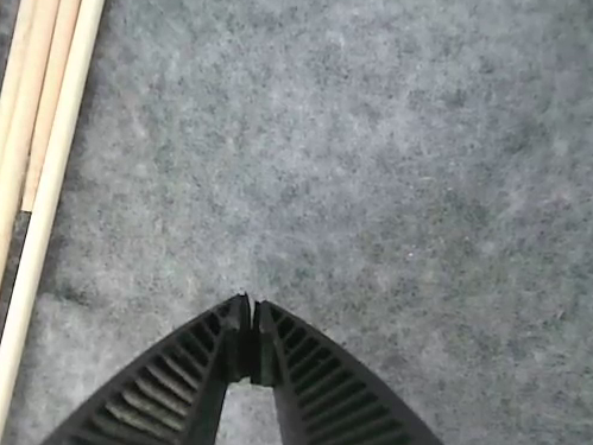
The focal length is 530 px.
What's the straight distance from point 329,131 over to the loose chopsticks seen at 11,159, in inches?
3.5 in.
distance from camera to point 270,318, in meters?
0.122 m.
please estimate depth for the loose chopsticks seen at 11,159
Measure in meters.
0.150 m.
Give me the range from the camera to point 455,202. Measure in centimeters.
14.4 cm.
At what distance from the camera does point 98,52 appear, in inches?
6.1 in.
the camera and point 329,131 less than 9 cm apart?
No.
